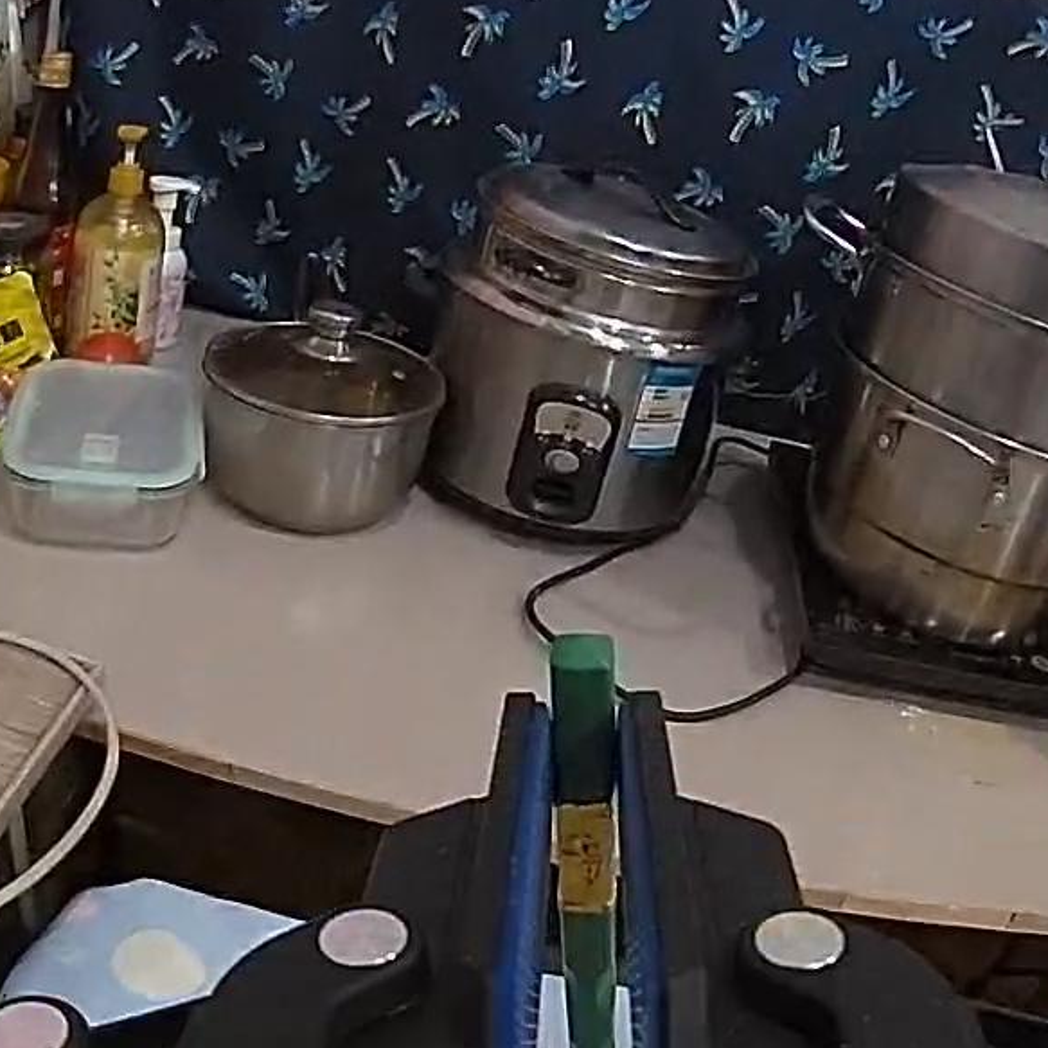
Operator: From the camera's own point of view, is the stacked steel steamer toward its right or left?
Robot: right
Operator: From the viewpoint of someone standing in front of the camera but facing toward the lens, on which side, left or right, does the stacked steel steamer sit relative to the rice cooker?
Robot: left
